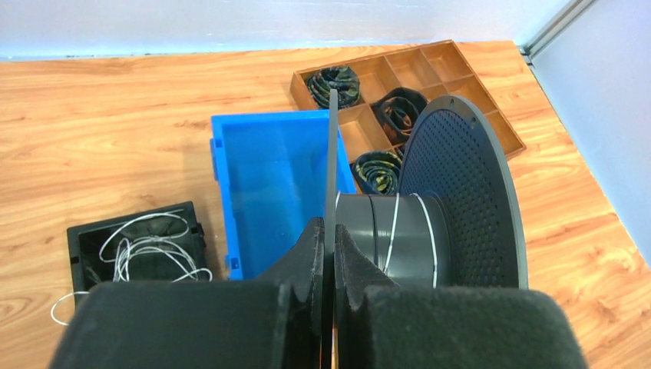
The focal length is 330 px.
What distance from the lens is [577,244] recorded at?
599 millimetres

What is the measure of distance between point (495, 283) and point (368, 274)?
6.5cm

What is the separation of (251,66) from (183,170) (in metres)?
0.22

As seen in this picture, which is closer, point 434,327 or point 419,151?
point 434,327

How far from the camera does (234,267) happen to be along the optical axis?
12.74 inches

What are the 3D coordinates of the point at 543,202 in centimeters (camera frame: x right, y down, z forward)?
(39.9, 2.8, 61.7)

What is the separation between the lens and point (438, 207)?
179mm

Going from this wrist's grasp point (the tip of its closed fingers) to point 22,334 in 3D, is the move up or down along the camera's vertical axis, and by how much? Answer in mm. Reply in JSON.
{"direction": "down", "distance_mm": 137}

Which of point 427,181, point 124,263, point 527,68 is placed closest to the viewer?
point 427,181

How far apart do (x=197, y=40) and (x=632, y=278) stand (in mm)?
876

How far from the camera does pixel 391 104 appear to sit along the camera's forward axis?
1.747ft

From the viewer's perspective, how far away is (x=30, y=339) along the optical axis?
348 mm

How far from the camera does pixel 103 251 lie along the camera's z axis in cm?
35.2

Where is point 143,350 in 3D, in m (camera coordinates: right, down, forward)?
(-0.017, 0.015, 0.030)

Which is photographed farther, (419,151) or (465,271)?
(419,151)

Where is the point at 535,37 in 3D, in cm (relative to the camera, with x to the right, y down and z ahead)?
(49.7, -36.6, 79.8)

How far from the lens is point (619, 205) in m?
0.72

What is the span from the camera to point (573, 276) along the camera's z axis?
569 mm

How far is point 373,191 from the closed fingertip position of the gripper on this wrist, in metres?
0.31

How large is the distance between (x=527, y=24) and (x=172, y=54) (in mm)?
754

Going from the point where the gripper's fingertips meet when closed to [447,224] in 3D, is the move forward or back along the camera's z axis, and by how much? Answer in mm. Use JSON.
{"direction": "forward", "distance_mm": 22}

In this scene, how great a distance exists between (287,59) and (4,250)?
469mm

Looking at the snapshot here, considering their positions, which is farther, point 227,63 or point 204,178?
point 227,63

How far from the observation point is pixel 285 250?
17.81 inches

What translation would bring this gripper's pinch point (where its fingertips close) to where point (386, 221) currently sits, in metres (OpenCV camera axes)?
(0.030, -0.001, 0.026)

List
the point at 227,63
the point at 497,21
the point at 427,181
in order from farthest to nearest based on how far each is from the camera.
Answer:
the point at 497,21, the point at 227,63, the point at 427,181

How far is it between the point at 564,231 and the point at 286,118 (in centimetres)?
54.8
